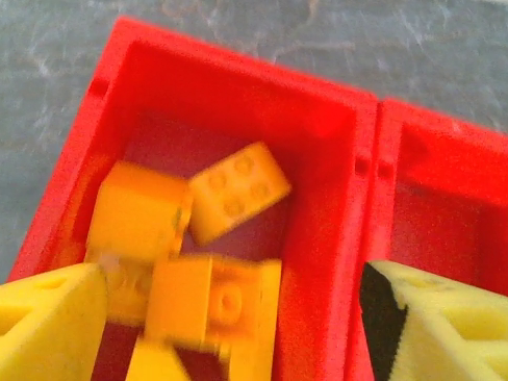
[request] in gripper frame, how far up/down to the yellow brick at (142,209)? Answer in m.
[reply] Down by 0.039 meters.
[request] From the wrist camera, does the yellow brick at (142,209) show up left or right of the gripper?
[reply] Left.
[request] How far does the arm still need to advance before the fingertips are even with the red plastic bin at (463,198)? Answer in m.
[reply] 0.134 meters.
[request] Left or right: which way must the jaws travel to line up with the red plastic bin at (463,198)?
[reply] Right.
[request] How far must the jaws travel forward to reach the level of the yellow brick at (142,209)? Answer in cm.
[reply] 8.0 centimeters.
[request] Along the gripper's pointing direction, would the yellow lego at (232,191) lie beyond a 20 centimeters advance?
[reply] Nope.
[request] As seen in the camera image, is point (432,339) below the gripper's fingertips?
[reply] Yep.
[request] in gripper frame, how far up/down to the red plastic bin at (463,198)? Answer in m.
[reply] Down by 0.069 meters.
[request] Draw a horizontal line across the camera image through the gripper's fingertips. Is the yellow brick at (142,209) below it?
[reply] Nope.
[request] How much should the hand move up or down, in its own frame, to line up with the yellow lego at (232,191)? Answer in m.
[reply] Down by 0.048 meters.
